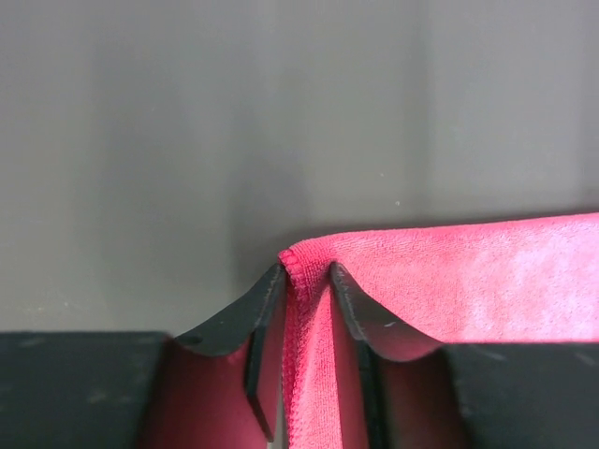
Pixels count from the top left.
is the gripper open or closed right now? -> Closed, pinching some fabric
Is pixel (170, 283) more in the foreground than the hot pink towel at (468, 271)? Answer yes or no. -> yes
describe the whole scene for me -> A two-fingered gripper with dark and reddish parts reaches in from the bottom of the view. Its tips are at the corner of a bright pink cloth, which lies on a plain grey surface. Nothing else is on the surface.
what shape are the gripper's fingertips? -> They taper to narrow, pointed tips.
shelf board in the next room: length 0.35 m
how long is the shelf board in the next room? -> The shelf board is 0.35 m long.
